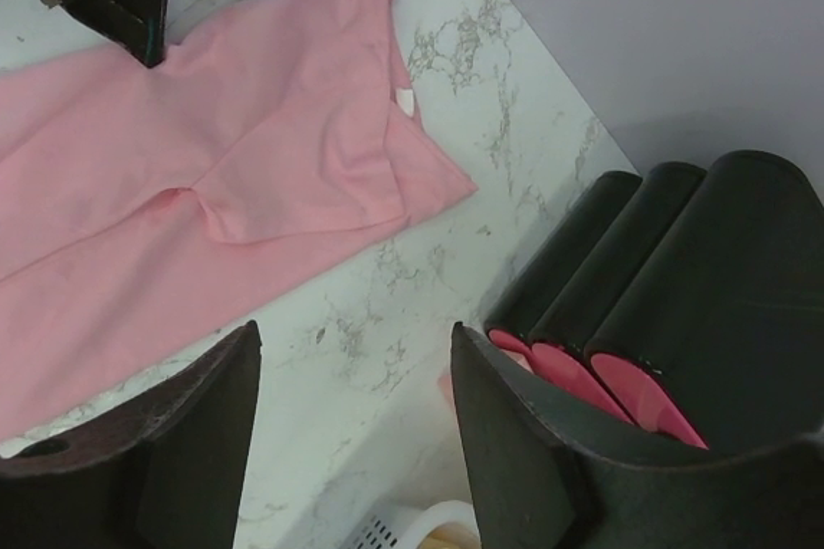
Query: Estimate how far the pink cloth at (107, 209) sits to the left or right of the gripper tips. Use cm. Round it.
Result: Left: 17cm
Query: How much further along its pointing direction must the tool tip go to reach the level of the pink cloth at (107, 209) in cm? Round it.
Result: 19cm
